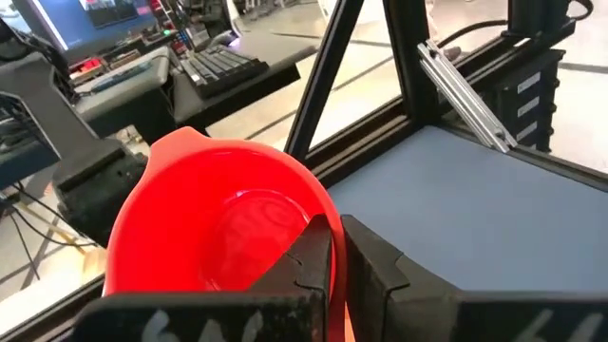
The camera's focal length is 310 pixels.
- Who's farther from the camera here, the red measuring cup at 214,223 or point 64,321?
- point 64,321
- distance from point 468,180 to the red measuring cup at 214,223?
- 10.7 inches
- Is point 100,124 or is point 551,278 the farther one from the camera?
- point 100,124
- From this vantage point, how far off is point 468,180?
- 12.1 inches
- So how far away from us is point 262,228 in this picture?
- 5.1 inches
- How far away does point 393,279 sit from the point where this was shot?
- 2.4 inches
